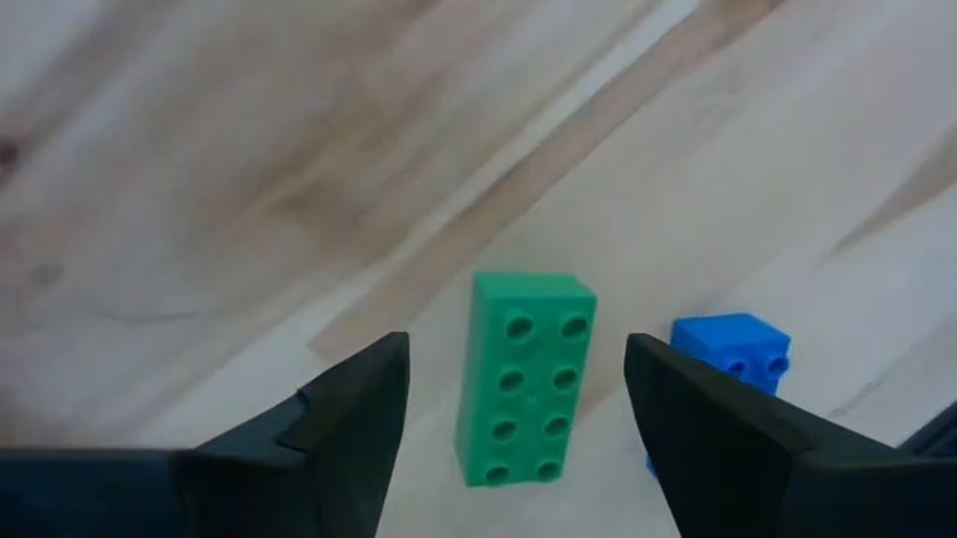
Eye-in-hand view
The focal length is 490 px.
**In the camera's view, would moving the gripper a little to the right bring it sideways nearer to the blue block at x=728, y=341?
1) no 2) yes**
2) yes

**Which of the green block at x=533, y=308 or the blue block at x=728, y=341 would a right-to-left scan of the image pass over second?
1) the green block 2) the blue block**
1) the green block

